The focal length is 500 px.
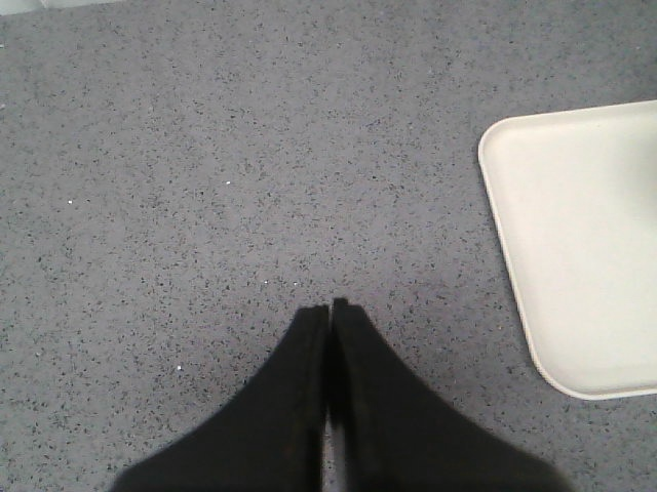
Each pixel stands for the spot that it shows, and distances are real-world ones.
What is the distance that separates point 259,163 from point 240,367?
0.556ft

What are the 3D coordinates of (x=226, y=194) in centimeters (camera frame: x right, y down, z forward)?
(-8.6, -2.4, 41.8)

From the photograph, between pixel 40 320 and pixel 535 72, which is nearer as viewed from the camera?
pixel 40 320

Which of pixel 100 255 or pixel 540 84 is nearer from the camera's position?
pixel 100 255

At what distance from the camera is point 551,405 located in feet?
1.099

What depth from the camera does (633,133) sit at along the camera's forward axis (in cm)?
41.5

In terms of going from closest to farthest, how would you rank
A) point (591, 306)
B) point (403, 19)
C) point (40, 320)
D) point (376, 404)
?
point (376, 404) < point (591, 306) < point (40, 320) < point (403, 19)

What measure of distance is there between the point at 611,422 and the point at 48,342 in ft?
1.293

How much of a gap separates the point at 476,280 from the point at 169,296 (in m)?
0.231

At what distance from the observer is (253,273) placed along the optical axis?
38.8 centimetres

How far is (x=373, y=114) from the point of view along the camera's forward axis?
44.4 centimetres

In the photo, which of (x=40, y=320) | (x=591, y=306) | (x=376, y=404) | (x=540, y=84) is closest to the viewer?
(x=376, y=404)

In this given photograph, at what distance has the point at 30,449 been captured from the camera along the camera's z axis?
344 mm

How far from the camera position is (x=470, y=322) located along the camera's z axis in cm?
36.2

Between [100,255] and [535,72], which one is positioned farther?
[535,72]

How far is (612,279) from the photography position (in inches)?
14.43

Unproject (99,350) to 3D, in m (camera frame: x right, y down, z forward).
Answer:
(-0.168, 0.093, 0.370)

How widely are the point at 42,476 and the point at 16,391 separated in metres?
0.063

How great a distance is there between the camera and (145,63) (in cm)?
48.4

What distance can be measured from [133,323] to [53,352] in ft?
0.196

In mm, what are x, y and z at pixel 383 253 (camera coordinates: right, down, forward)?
(42, 24, 388)

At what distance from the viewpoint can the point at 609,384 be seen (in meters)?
0.337

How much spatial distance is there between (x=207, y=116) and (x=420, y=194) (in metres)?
0.202
